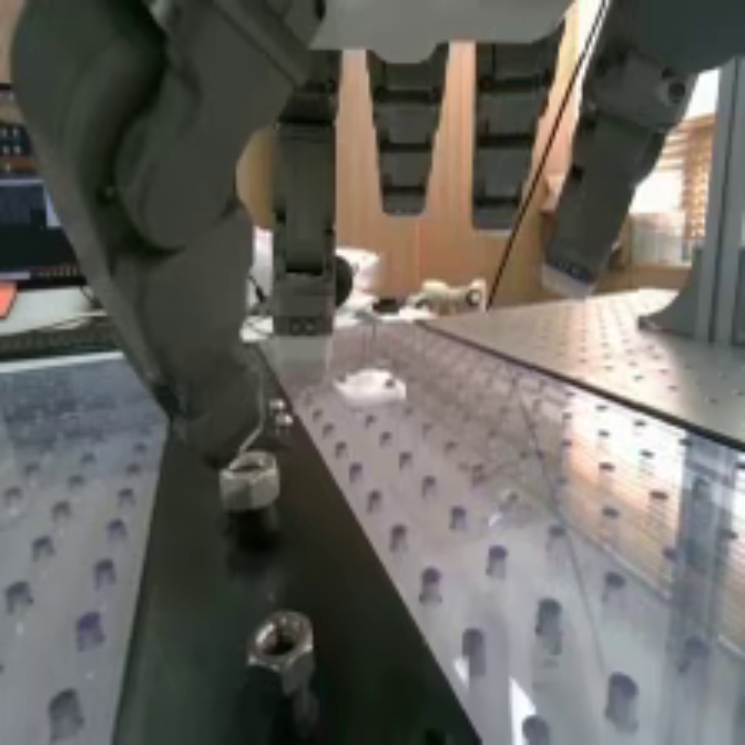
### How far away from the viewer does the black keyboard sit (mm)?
Roughly 877 mm.

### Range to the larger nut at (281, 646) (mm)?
Roughly 95 mm.

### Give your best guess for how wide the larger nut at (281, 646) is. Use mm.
Roughly 13 mm.

